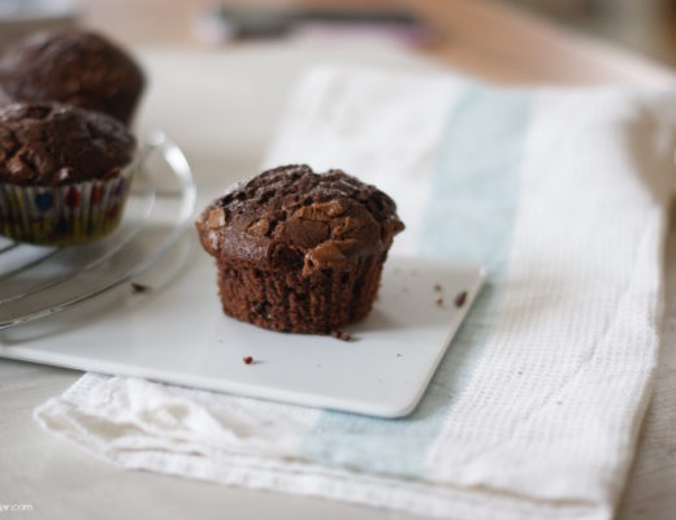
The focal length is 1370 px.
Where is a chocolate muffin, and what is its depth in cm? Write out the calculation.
Pixel: (300, 248)
Opposite edges: (207, 251), (402, 228)
Span in the image = sqrt((402 - 207)^2 + (251 - 228)^2) = 196 px
True span: about 7.3 cm
Depth = focal length * true span / span in the image = 1370 * 7.3 / 196 = 51.0 cm
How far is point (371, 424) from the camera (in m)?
0.465
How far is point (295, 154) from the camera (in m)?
0.684
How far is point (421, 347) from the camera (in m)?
0.504
